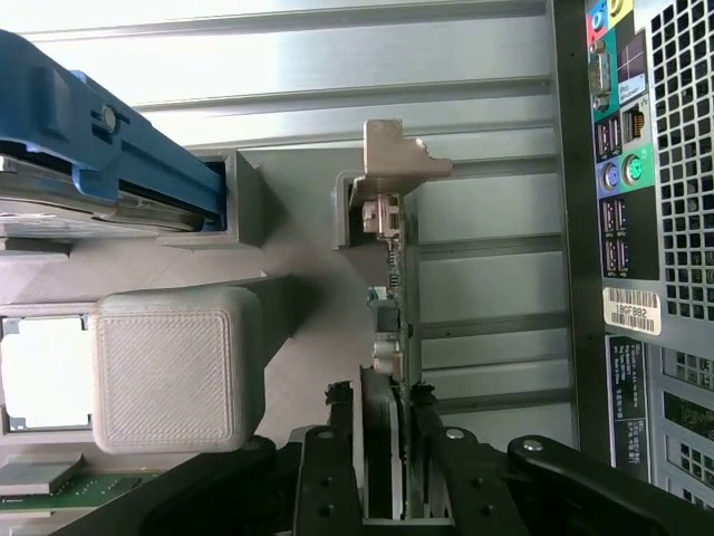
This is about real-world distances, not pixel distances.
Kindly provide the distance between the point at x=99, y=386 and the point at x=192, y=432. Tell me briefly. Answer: Roughly 1.8 centimeters.
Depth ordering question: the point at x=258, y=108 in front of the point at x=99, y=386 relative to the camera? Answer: nope
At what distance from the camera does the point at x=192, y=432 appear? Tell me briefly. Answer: Estimated at 7.6 centimeters.
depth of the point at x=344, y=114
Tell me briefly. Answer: 22.0 centimeters or so.
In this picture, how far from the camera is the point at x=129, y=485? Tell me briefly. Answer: Close to 20.2 centimeters.
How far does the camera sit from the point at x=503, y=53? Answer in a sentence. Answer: I'd say 21.9 centimeters.
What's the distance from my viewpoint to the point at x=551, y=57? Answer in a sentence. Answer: Its depth is about 20.7 centimeters.
